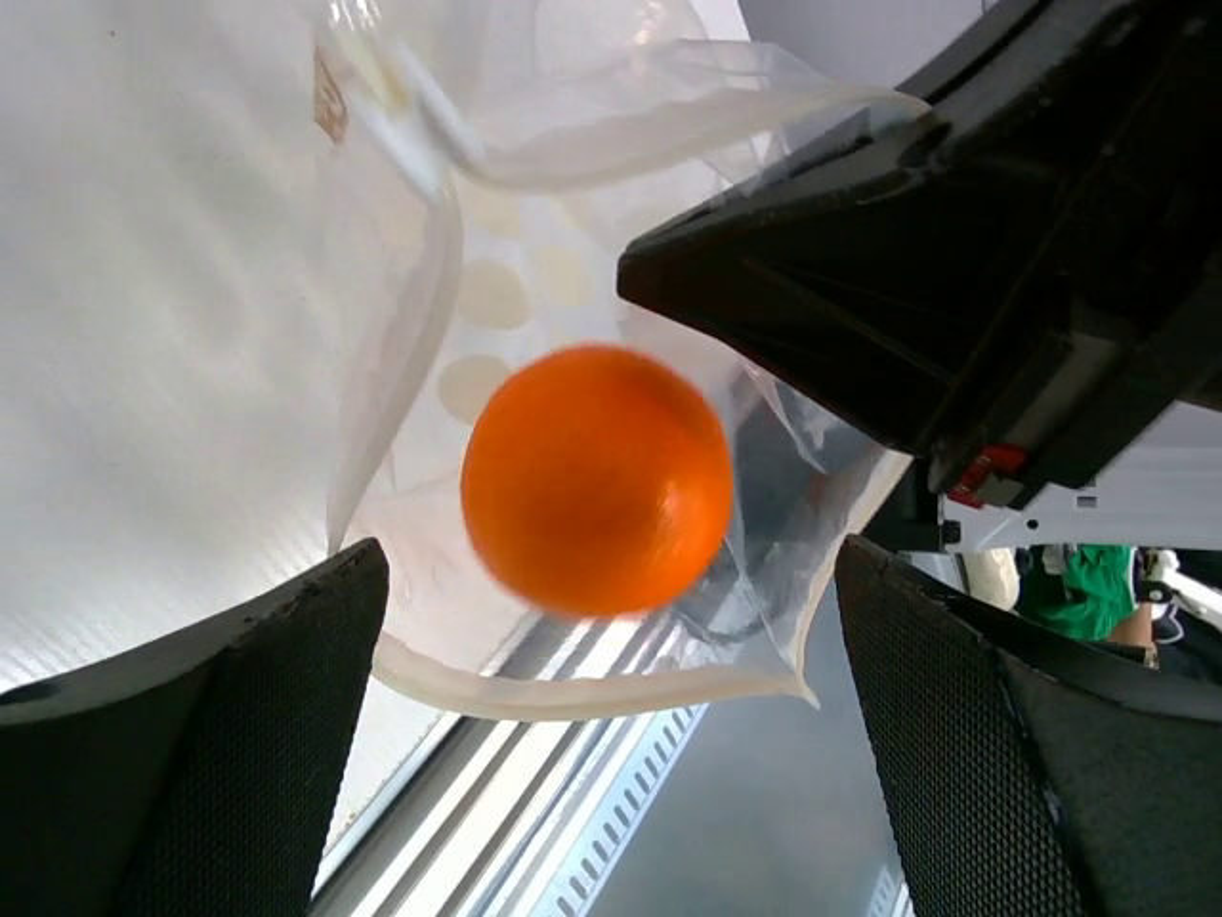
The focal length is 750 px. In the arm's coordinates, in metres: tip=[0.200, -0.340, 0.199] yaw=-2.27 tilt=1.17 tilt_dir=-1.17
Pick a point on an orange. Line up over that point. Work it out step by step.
Orange: pixel (594, 476)
Spot straight below the gripper: (518, 540)
Gap right in the image ≈ 0.008 m
Gap up in the image ≈ 0.014 m
Image right, in the arm's axes = (cos(yaw), sin(yaw)) = (cos(-2.27), sin(-2.27)) = (-0.644, -0.765)
Image up, in the arm's axes = (-sin(yaw), cos(yaw)) = (0.765, -0.644)
Move = gap right * image right + gap up * image up = 0.008 * (-0.644, -0.765) + 0.014 * (0.765, -0.644) = (0.006, -0.015) m
New position = tip + move = (0.200, -0.340) + (0.006, -0.015) = (0.206, -0.355) m
Length of the move = sqrt(0.006^2 + (-0.015)^2) = 0.016 m
Lined up to begin with (within 0.02 m)? 0.016 < 0.02, so yes
